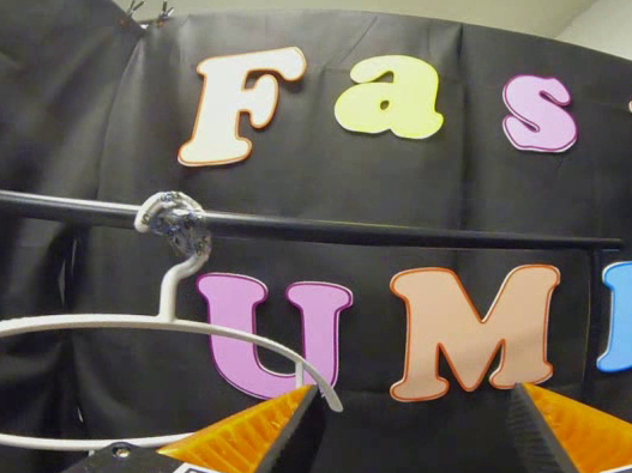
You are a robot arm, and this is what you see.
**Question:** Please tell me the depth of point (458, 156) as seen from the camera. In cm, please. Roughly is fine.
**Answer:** around 65 centimeters

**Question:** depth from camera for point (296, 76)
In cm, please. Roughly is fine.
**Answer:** around 76 centimeters

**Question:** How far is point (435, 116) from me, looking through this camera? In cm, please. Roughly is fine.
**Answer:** around 68 centimeters

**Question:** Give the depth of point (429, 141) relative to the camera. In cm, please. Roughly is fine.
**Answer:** around 67 centimeters

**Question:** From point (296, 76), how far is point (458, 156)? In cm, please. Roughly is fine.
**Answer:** around 40 centimeters

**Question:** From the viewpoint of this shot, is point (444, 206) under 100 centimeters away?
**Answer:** yep

